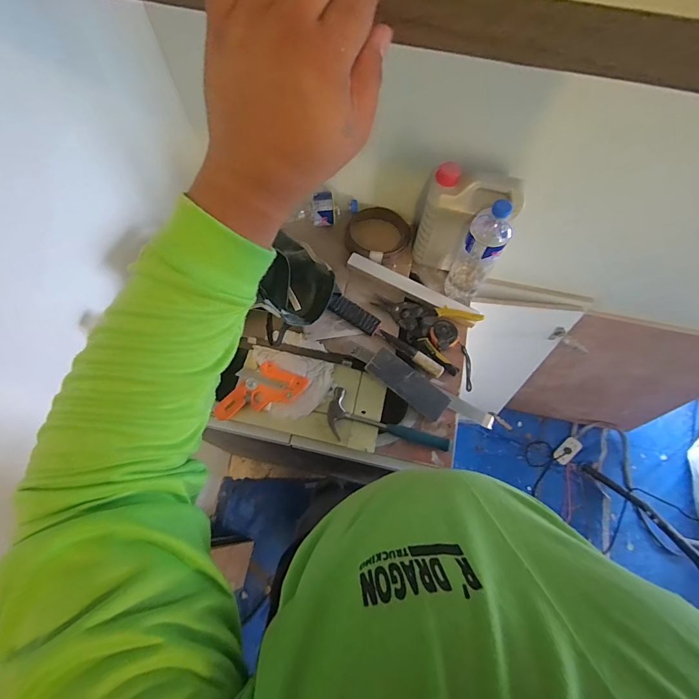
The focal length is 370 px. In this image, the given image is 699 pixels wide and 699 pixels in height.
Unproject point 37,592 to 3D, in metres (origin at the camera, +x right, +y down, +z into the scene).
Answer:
(-0.160, 0.125, 0.191)

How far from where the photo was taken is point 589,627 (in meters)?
0.207

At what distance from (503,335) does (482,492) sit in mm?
1029

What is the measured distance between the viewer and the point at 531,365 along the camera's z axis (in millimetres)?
1287

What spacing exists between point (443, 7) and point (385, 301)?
61.8 centimetres

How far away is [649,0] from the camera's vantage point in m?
0.254

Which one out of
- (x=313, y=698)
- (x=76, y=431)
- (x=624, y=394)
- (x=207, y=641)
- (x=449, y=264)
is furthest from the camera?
(x=624, y=394)

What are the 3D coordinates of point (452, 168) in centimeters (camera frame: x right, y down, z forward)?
(19.5, -34.1, 70.2)

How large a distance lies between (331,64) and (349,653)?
11.68 inches

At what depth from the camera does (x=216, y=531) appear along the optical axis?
1.438m

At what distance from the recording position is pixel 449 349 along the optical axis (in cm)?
81.8

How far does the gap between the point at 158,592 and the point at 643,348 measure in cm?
138.0

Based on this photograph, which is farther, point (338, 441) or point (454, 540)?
point (338, 441)

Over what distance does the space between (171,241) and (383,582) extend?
242 millimetres

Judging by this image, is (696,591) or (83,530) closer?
(83,530)

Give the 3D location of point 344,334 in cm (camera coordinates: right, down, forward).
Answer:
(-1.2, -3.1, 79.4)

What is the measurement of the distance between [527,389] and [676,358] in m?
0.477

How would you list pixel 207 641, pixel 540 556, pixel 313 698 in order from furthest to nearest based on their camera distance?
pixel 540 556 → pixel 207 641 → pixel 313 698

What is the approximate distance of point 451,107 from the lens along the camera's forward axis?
0.736 m

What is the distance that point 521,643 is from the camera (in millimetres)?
188

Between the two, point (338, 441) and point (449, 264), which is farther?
point (449, 264)

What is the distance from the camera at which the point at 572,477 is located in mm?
1552

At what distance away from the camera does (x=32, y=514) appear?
21.7 cm
